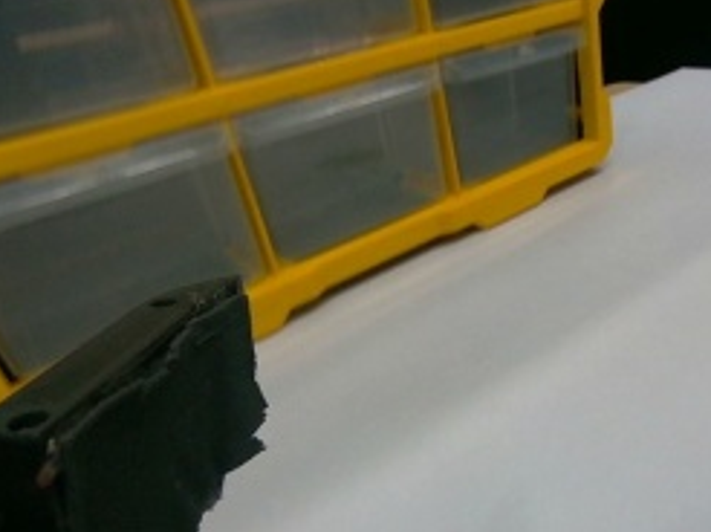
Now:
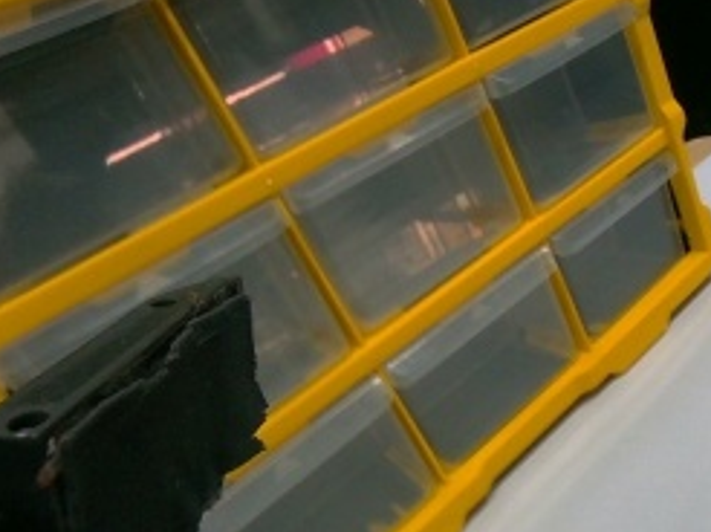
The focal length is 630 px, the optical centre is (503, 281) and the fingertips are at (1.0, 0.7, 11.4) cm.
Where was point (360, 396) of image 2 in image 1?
[195, 136]
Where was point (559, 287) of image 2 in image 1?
[440, 116]
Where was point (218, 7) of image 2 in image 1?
out of view
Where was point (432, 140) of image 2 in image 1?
out of view
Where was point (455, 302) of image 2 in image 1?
[327, 83]
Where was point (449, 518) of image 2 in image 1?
[271, 308]
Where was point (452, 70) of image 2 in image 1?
out of view
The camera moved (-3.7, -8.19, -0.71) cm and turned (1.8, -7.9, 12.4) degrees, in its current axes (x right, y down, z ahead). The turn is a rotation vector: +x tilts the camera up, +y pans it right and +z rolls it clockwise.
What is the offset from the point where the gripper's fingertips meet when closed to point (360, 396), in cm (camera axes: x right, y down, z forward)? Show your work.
Same point in image 1: (195, 136)
Lens distortion: small
With the camera's turn undone = (195, 136) rotated by (-1.8, 7.9, -12.4) degrees = (277, 220)
Shift in y = 220 - 396 = -176 px
Pixels from centre = 220 - 281 = -61 px
Depth = (focal length * move down - pixels from centre * move ahead) / shift = (630 * (-8.19) - (-61) * (-0.71)) / (-176) = (-5159.7 - 43.31) / (-176) = -5203.01 / (-176) = 29.6 cm
Right of the camera = (x - centre x) * depth / focal length = (360 - 503) * 29.6 / 630 = -6.7 cm
Down from the camera = (y - centre y) * depth / focal length = (396 - 281) * 29.6 / 630 = 5.4 cm
Offset = (right, down, depth) - fingertips = (-6.7, 5.4, 29.6) - (1.0, 0.7, 11.4) = (-7.7, 4.7, 18.2) cm
Between the fingers? no
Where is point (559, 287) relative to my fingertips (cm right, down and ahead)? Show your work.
Same point in image 1: (440, 116)
Lens distortion: small
With the camera's turn undone = (440, 116) rotated by (-1.8, 7.9, -12.4) degrees = (495, 146)
Shift in y = 146 - 287 = -141 px
Pixels from centre = 146 - 281 = -135 px
Depth = (focal length * move down - pixels from centre * move ahead) / shift = (630 * (-8.19) - (-135) * (-0.71)) / (-141) = (-5159.7 - 95.85) / (-141) = -5255.55 / (-141) = 37.3 cm
Right of the camera = (x - centre x) * depth / focal length = (559 - 503) * 37.3 / 630 = 3.3 cm
Down from the camera = (y - centre y) * depth / focal length = (287 - 281) * 37.3 / 630 = 0.4 cm
Offset = (right, down, depth) - fingertips = (3.3, 0.4, 37.3) - (1.0, 0.7, 11.4) = (2.3, -0.3, 25.9) cm
Between the fingers? no
